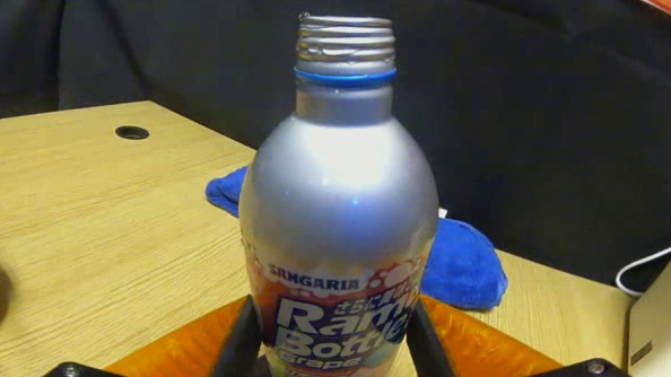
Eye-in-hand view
Estimate the camera's range to the spot at (525, 28). [centimetres] Answer: ~36.1 cm
Estimate, in the real 3D scene, the distance from the spot at (525, 28) to the spot at (548, 221). [centimetres] Answer: ~28.4 cm
The spot at (573, 257) is how far from the spot at (465, 58) (centimetres)? Answer: ~35.4 cm
Of the spot at (276, 253) and the spot at (465, 58), which one is farther from the camera? Answer: The spot at (465, 58)
